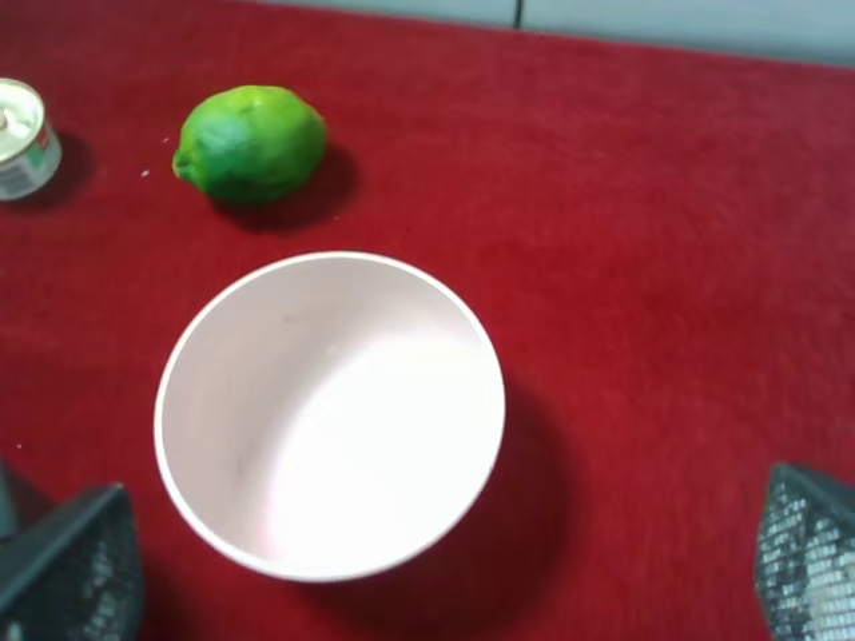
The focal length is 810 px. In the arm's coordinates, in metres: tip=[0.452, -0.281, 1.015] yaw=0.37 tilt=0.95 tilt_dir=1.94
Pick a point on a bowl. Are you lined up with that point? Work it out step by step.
Bowl: pixel (213, 347)
Spot straight below the gripper: below the picture
Error right in the picture ≈ -0.094 m
Error up in the picture ≈ 0.152 m
Picture right, in the arm's axes = (cos(yaw), sin(yaw)) = (cos(0.37), sin(0.37)) = (0.932, 0.362)
Picture up, in the arm's axes = (-sin(yaw), cos(yaw)) = (-0.362, 0.932)
Move = error right × picture right + error up × picture up = -0.094 × (0.932, 0.362) + 0.152 × (-0.362, 0.932) = (-0.143, 0.108) m
Target = tip + move = (0.452, -0.281) + (-0.143, 0.108) = (0.309, -0.173) m
Distance to move = √((-0.143)² + 0.108²) = 0.179 m
Lined up (within 0.02 m)? 0.179 ≥ 0.02, so no
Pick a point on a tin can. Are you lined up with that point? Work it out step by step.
Tin can: pixel (24, 122)
Spot straight below the gripper: below the picture
Error right in the picture ≈ -0.216 m
Error up in the picture ≈ 0.300 m
Picture right, in the arm's axes = (cos(yaw), sin(yaw)) = (cos(0.37), sin(0.37)) = (0.932, 0.362)
Picture up, in the arm's axes = (-sin(yaw), cos(yaw)) = (-0.362, 0.932)
Move = error right × picture right + error up × picture up = -0.216 × (0.932, 0.362) + 0.300 × (-0.362, 0.932) = (-0.310, 0.201) m
Target = tip + move = (0.452, -0.281) + (-0.310, 0.201) = (0.142, -0.080) m
Distance to move = √((-0.310)² + 0.201²) = 0.369 m
Lined up (within 0.02 m)? 0.369 ≥ 0.02, so no
